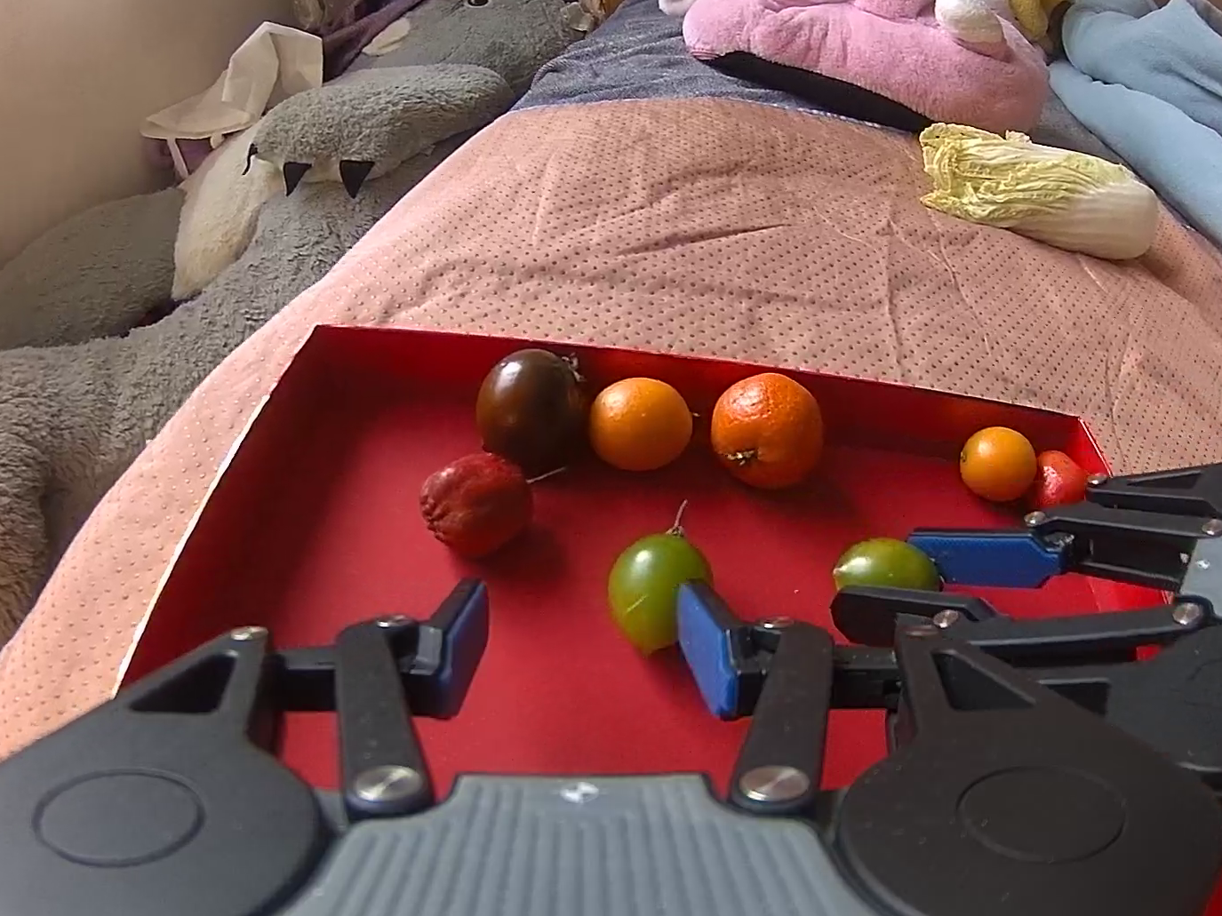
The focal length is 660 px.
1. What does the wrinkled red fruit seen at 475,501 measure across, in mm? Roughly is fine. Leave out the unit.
33
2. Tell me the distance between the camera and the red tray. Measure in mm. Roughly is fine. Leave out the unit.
209
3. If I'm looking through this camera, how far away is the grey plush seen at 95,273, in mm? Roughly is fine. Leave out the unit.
676
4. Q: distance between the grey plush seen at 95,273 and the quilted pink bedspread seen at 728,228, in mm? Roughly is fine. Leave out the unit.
795
